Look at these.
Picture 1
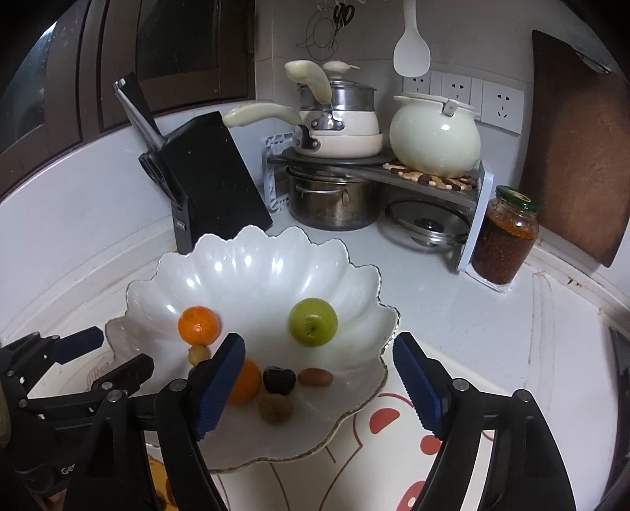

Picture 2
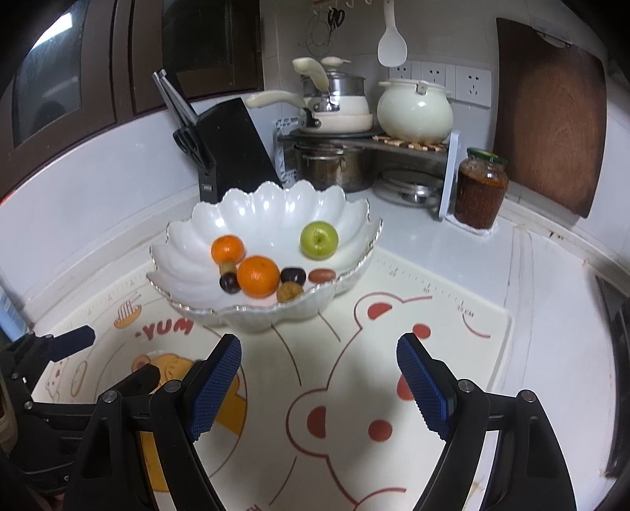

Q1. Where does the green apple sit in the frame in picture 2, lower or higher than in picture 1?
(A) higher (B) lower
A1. A

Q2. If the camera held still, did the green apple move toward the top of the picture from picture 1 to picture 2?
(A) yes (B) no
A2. A

